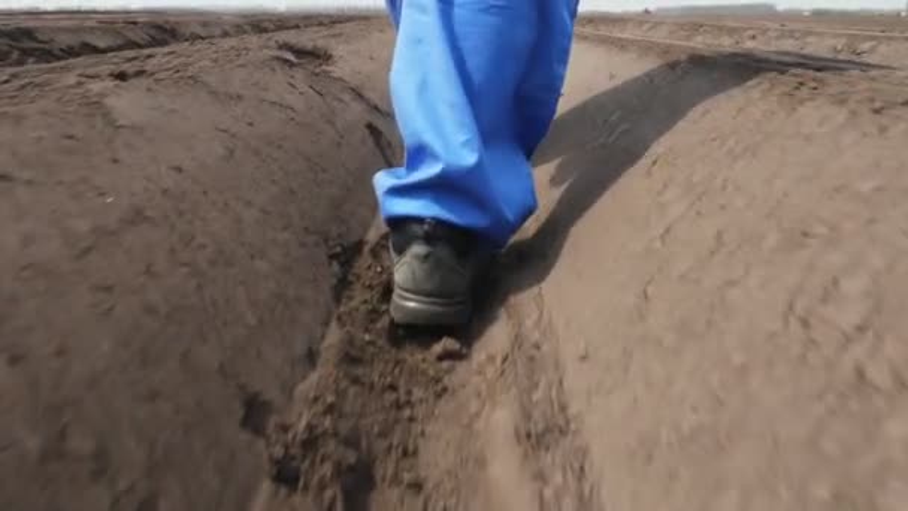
nearest pick (the boot sole, the surface at (175, 372)) = the surface at (175, 372)
the surface at (0, 189) vs the black work boot nearer = the surface at (0, 189)
viewer distance to the surface at (542, 108) = 1275 millimeters
distance camera to the surface at (510, 3) = 1160 millimeters
